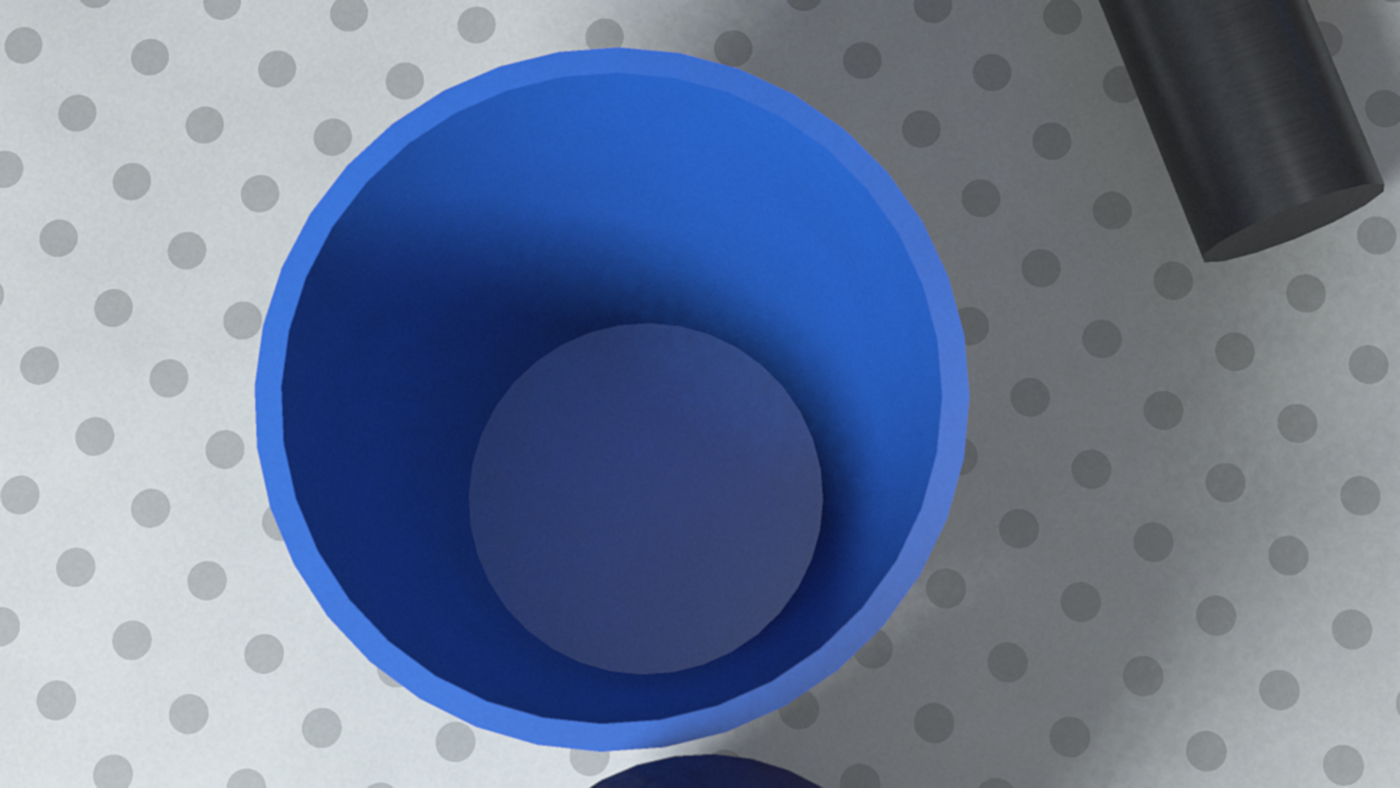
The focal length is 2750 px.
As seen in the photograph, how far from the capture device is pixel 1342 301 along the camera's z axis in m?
0.392

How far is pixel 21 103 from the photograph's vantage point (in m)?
0.403

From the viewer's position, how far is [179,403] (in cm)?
39.5

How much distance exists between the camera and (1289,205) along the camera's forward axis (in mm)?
368

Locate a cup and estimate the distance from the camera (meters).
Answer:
(611, 399), 0.389 meters

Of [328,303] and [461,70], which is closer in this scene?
[328,303]

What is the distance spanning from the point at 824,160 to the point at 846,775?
0.347ft

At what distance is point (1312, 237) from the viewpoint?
394 millimetres

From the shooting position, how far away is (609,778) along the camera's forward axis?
0.293 meters

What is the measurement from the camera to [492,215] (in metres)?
0.341

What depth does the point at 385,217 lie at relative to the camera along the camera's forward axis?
32.1cm

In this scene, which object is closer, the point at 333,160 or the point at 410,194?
the point at 410,194

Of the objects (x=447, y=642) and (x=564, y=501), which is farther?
(x=564, y=501)

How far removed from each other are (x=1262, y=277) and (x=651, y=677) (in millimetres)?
105

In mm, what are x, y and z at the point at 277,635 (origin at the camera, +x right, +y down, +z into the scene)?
(-60, 34, 388)

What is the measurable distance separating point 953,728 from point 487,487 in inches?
2.89

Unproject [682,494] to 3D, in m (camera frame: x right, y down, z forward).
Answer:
(-0.002, 0.014, 0.386)

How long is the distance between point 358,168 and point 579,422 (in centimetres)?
8.5
